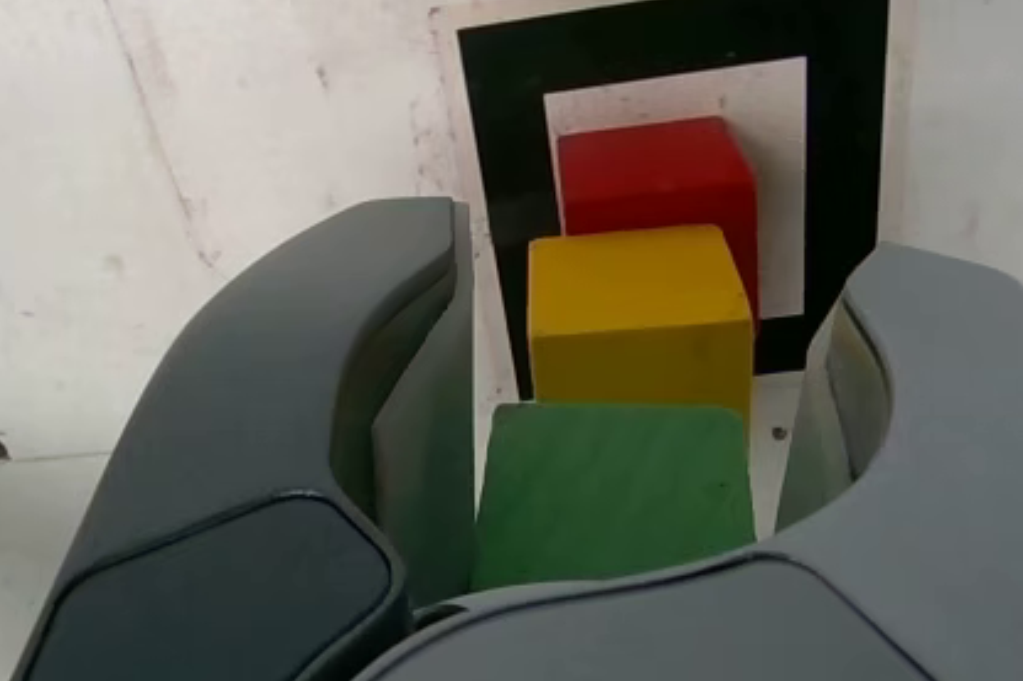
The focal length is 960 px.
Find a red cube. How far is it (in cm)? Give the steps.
Location: (679, 170)
Edge pixels: (563, 224), (755, 220)
Size in the image = √((755 − 563)² + (224 − 220)²) = 192 px
Physical size ≈ 4.0 cm
Depth = focal length × physical size / size in the image = 960 × 4.0 / 192 = 20.0 cm
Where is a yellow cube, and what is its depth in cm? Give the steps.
Location: (608, 323)
Edge pixels: (529, 328), (751, 328)
Size in the image = 751 − 529 = 222 px
Physical size ≈ 3.9 cm
Depth = focal length × physical size / size in the image = 960 × 3.9 / 222 = 16.9 cm
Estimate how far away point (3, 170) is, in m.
0.25
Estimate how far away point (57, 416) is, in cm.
29.3
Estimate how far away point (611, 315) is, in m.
0.18
